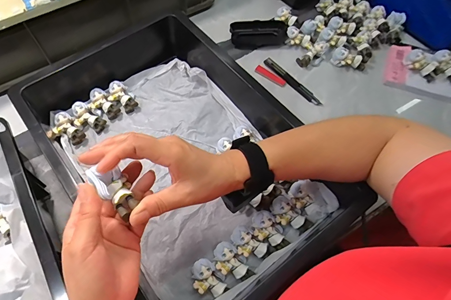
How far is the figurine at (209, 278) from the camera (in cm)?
38.1
